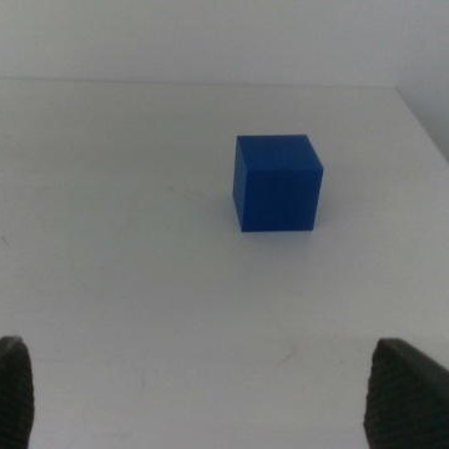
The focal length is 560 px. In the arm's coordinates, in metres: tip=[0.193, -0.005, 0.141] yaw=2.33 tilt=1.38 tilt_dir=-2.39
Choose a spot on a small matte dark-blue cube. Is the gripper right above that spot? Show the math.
Small matte dark-blue cube: at (276, 182)
Spot straight below the gripper: below the picture
Offset right in the picture: about 0.063 m
Offset up in the picture: about 0.253 m
Picture right, in the arm's axes = (cos(yaw), sin(yaw)) = (cos(2.33), sin(2.33)) = (-0.688, 0.725)
Picture up, in the arm's axes = (-sin(yaw), cos(yaw)) = (-0.725, -0.688)
Move = offset right * picture right + offset up * picture up = 0.063 * (-0.688, 0.725) + 0.253 * (-0.725, -0.688) = (-0.227, -0.128) m
Target = tip + move = (0.193, -0.005) + (-0.227, -0.128) = (-0.034, -0.133) m
Distance to move = sqrt((-0.227)^2 + (-0.128)^2) = 0.261 m
Lined up (within 0.02 m)? 0.261 >= 0.02, so no
